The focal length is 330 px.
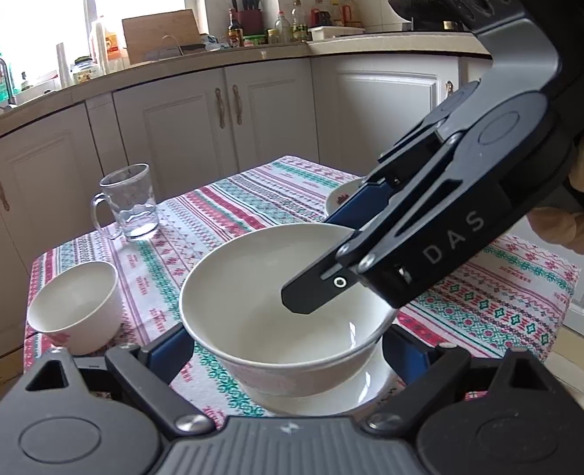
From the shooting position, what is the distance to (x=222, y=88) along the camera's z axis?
1.021m

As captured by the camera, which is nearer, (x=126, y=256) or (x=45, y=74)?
(x=126, y=256)

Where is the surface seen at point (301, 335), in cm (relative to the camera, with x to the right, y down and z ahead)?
(0.5, 5.6, 18.4)

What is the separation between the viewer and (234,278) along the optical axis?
0.612ft

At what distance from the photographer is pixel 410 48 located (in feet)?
2.518

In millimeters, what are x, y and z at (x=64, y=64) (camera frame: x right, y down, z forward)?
(-921, -716, 958)

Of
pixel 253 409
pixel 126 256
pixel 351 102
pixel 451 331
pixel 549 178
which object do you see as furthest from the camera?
pixel 351 102

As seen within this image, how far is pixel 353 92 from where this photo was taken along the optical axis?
1.071m

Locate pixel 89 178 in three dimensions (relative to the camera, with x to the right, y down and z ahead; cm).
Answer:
(-62.3, -18.8, 86.2)

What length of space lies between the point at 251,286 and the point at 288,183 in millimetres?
400

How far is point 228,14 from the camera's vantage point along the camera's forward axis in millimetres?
1330

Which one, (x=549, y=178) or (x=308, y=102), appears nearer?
(x=549, y=178)

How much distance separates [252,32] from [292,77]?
17.90 inches

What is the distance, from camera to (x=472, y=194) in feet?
0.254

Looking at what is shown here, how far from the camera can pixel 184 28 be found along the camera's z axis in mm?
1229

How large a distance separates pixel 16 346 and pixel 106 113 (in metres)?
0.883

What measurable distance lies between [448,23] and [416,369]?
1.020m

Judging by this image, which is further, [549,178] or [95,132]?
[95,132]

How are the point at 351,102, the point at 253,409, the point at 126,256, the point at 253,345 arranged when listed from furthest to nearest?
the point at 351,102 > the point at 126,256 > the point at 253,409 > the point at 253,345

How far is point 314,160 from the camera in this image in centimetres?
136.6

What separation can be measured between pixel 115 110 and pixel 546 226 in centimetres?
104.3

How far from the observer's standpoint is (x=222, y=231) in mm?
444

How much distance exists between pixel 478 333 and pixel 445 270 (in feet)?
0.672
